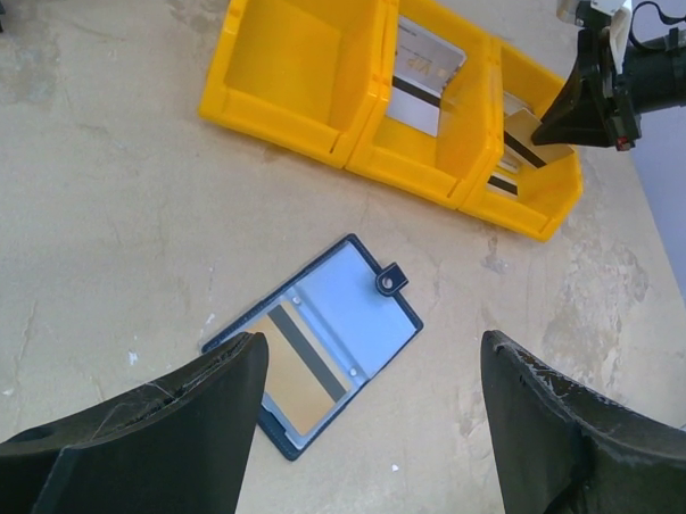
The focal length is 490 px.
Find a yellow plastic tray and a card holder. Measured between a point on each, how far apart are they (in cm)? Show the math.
Yellow plastic tray: pixel (300, 68), depth ≈ 44.3 cm
Card holder: pixel (338, 323), depth ≈ 38.7 cm
Difference in the image plane ≈ 22.8 cm
Depth difference = 44.3 - 38.7 = 5.6 cm
Straight-line distance = √(difference in the image plane² + depth difference²) = √(22.8² + 5.6²) = 23.5 cm
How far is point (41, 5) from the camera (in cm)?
34.2
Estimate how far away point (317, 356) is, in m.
0.371
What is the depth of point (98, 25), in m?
0.360
